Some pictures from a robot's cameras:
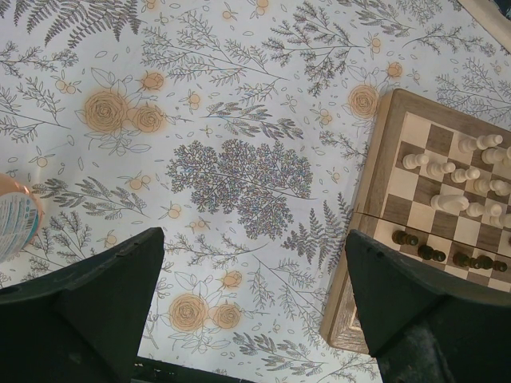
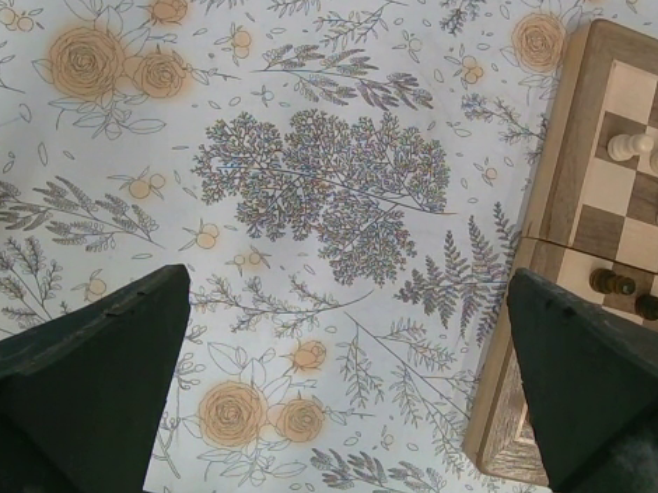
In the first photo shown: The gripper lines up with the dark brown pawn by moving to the right.
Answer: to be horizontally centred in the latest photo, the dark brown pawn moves left.
